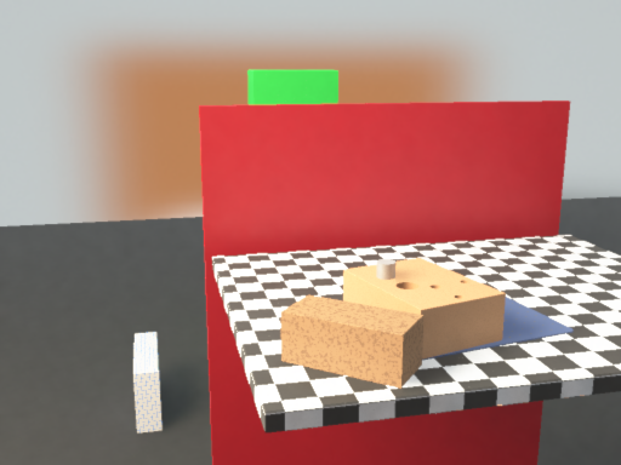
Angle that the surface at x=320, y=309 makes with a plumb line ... 90 deg
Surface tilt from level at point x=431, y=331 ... 90 deg
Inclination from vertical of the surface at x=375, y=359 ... 0 deg
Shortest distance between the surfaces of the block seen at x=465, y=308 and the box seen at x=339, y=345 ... 0.9cm
